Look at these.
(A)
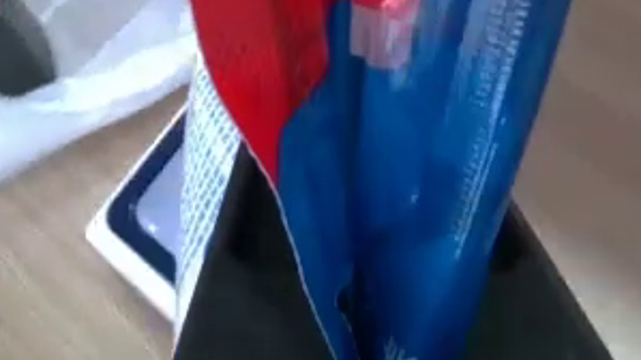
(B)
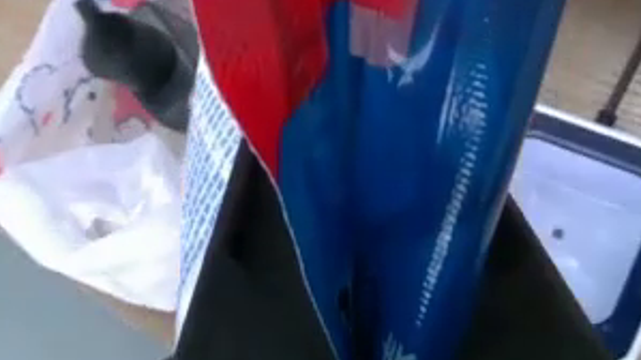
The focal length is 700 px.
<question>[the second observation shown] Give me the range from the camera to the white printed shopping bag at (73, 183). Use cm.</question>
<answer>40.4 cm</answer>
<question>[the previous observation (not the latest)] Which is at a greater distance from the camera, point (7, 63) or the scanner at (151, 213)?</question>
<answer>Point (7, 63)</answer>
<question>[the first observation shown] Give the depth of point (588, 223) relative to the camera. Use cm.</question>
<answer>39.6 cm</answer>
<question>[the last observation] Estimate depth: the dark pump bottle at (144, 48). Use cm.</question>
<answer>31.0 cm</answer>
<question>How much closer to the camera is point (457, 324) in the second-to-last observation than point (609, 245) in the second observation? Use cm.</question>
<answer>22.7 cm</answer>
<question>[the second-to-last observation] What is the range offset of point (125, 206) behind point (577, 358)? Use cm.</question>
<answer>28.9 cm</answer>
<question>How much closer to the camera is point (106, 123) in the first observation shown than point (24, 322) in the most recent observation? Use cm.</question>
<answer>96.5 cm</answer>
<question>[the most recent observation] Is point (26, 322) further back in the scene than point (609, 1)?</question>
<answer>Yes</answer>
